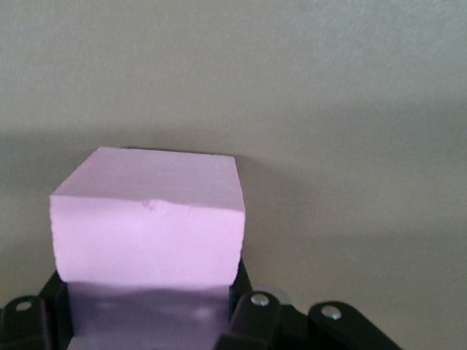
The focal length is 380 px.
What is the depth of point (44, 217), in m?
0.200
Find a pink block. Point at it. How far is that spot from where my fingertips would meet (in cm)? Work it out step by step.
Where the fingertips would meet: at (153, 263), depth ≈ 16.4 cm
Pink block: at (144, 219), depth ≈ 11.4 cm
Ahead = object depth - fingertip depth = 11.4 - 16.4 = -5.0 cm
Right of the fingertips ≈ 0.1 cm
Down from the fingertips ≈ -3.1 cm
Total distance = sqrt(ahead^2 + right^2 + down^2) = sqrt((-5.0)^2 + 0.1^2 + (-3.1)^2) = 5.9 cm
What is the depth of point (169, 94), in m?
0.185
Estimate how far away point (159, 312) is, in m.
0.123
